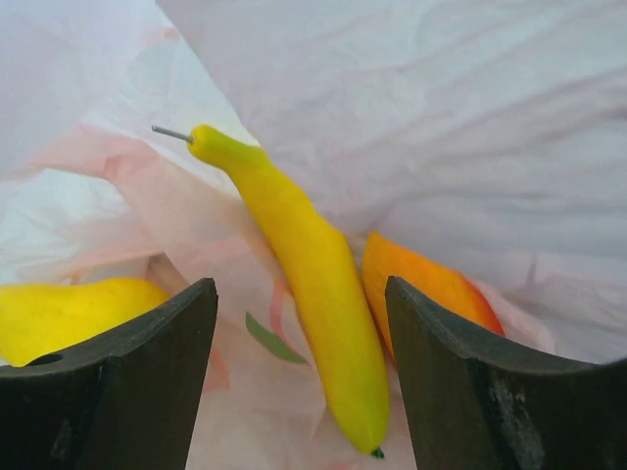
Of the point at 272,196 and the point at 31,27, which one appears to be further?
the point at 31,27

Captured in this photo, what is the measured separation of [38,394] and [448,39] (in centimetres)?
28.8

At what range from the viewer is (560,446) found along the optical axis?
0.05m

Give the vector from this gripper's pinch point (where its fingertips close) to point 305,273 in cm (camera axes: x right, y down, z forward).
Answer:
(0.1, -0.2, 3.7)

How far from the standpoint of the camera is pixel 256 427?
0.697ft

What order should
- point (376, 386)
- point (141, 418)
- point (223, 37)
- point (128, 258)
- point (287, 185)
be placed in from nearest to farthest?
1. point (141, 418)
2. point (376, 386)
3. point (287, 185)
4. point (128, 258)
5. point (223, 37)

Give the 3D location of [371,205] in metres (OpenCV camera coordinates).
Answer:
(0.034, -0.020, 0.236)

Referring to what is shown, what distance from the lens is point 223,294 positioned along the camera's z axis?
195 mm

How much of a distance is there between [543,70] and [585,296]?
0.14 meters

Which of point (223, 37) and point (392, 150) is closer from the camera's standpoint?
point (392, 150)

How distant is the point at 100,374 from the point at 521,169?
0.788 ft

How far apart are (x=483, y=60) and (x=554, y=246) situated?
13.0 centimetres

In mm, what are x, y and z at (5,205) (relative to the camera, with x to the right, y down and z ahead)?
(-216, -22, 264)

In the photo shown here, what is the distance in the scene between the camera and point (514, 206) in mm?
227

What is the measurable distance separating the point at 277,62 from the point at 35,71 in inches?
7.40

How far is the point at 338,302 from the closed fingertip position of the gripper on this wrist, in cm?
3.8

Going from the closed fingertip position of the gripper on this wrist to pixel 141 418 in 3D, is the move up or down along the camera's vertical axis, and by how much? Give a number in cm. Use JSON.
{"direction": "down", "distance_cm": 2.0}

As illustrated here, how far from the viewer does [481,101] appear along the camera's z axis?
0.804 ft

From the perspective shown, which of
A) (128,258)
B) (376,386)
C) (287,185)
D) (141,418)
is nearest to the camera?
(141,418)

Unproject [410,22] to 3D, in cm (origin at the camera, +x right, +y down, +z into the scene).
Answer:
(6.6, -15.0, 26.5)

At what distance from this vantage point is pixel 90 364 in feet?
0.23

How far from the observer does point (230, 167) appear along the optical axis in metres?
0.19

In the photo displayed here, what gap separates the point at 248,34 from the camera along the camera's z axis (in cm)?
27.7

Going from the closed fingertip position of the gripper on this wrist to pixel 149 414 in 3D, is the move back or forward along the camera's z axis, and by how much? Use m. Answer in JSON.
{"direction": "back", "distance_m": 0.062}

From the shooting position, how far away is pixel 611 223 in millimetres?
218

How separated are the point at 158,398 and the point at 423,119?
220 mm
